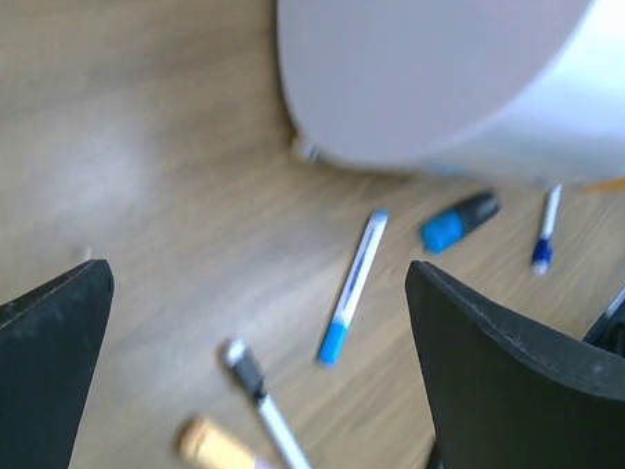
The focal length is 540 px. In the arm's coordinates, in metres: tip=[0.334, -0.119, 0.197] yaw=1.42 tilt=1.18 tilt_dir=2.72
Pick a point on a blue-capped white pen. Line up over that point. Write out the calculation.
Blue-capped white pen: pixel (333, 342)
Going straight down, the gripper lands at: (88, 300)
Gap right in the image ≈ 0.166 m
Gap up in the image ≈ -0.025 m
Image right, in the arm's axes = (cos(yaw), sin(yaw)) = (cos(1.42), sin(1.42)) = (0.150, 0.989)
Image up, in the arm's axes = (-sin(yaw), cos(yaw)) = (-0.989, 0.150)
Move = gap right · image right + gap up · image up = 0.166 · (0.150, 0.989) + (-0.025) · (-0.989, 0.150) = (0.050, 0.160) m
Goal = tip + move = (0.334, -0.119) + (0.050, 0.160) = (0.384, 0.041) m
Length of the move = √(0.050² + 0.160²) = 0.168 m
Lined up before the move (within 0.02 m)? 0.168 ≥ 0.02, so no
